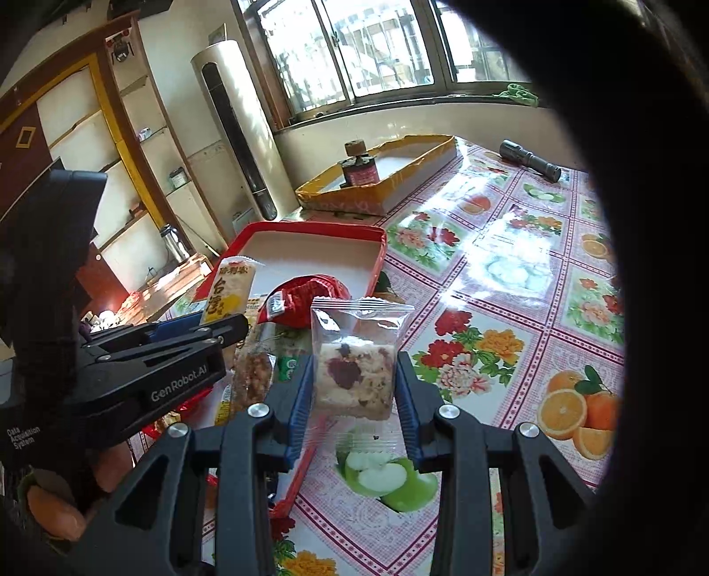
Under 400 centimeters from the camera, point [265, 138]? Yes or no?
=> yes
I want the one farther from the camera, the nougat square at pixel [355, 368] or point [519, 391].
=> point [519, 391]
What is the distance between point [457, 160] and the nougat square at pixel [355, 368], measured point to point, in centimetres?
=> 50.5 centimeters
